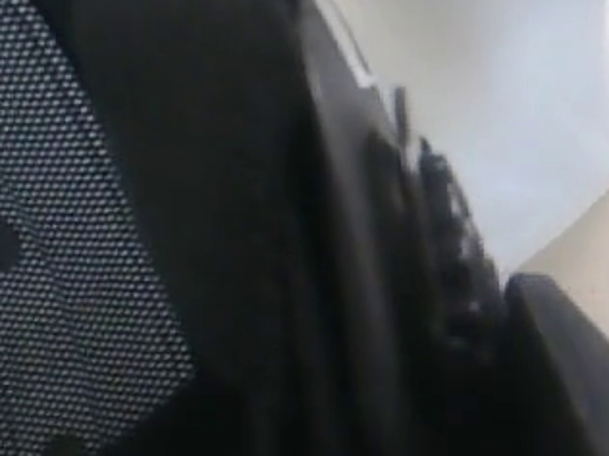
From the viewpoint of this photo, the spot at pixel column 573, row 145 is 13.3 in away.
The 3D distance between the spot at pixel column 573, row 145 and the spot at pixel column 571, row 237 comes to 2.0 in.
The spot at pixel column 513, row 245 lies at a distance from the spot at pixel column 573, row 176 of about 1.3 in.
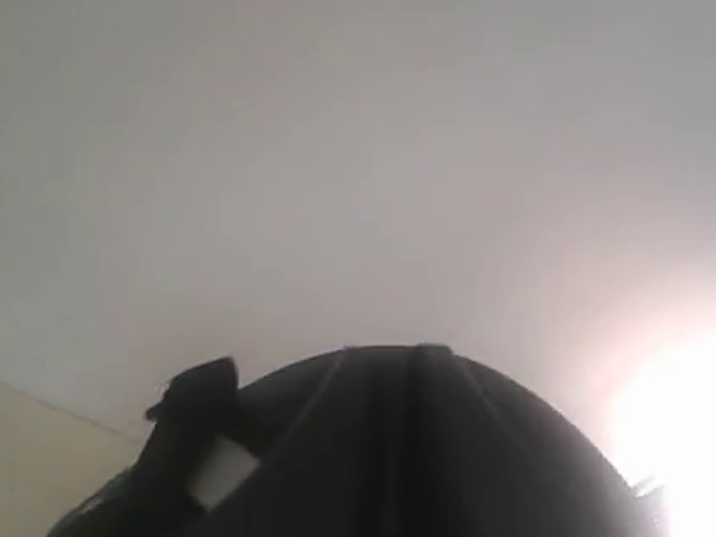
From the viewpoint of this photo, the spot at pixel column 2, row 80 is 21.4 in away.
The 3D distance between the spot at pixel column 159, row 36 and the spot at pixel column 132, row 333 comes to 12.8 in.
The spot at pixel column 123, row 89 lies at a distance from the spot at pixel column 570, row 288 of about 28.9 in.
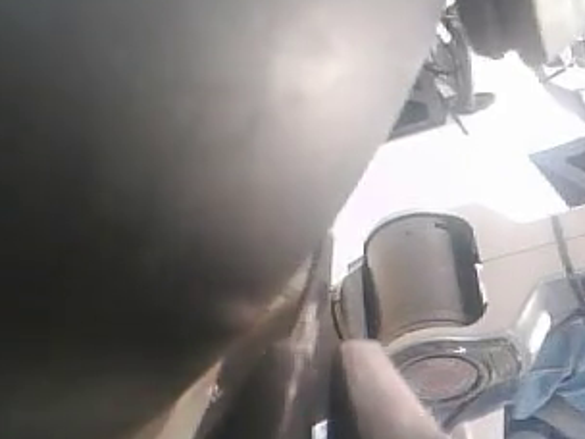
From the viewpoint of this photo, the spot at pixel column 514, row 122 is 51.4 in away.
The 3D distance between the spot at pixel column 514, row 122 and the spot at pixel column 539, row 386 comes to 15.4 in.
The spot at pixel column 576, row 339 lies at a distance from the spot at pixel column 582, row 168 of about 9.8 in.
